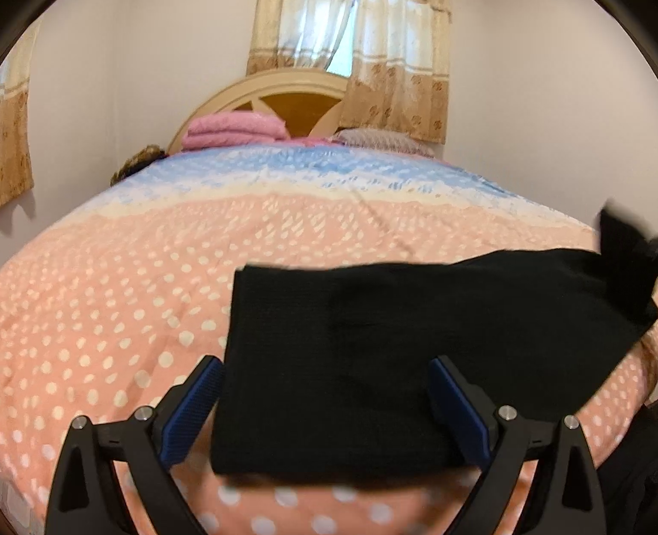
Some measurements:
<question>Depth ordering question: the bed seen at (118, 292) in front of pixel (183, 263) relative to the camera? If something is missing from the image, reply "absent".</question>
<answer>yep</answer>
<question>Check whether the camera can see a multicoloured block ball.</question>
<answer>nope</answer>
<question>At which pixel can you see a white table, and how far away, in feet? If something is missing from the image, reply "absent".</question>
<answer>absent</answer>
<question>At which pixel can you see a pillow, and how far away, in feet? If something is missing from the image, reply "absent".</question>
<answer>(383, 140), 5 feet</answer>
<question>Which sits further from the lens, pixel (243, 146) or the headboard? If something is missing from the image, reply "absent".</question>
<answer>the headboard</answer>
